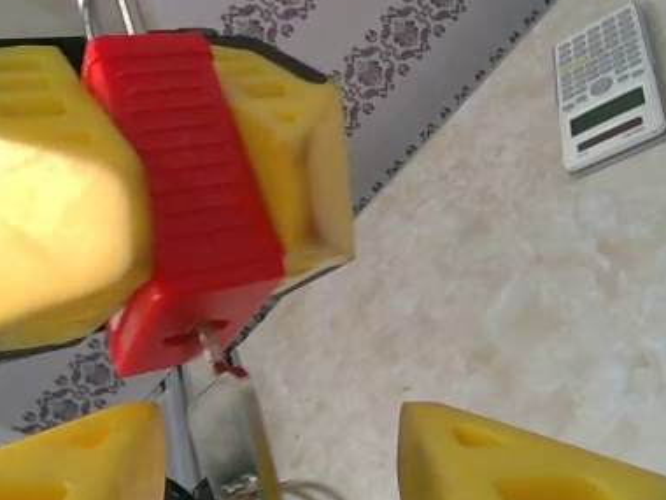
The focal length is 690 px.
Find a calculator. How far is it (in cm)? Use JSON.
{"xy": [610, 88], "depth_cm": 54.5}
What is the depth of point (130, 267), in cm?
8.8
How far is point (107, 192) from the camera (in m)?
0.088
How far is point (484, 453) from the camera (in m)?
0.075
